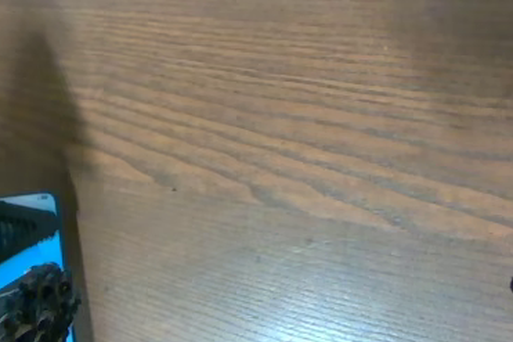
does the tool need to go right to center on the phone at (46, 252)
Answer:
no
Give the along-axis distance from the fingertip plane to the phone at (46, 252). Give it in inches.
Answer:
7.5 inches
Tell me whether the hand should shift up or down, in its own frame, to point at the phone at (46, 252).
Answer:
down
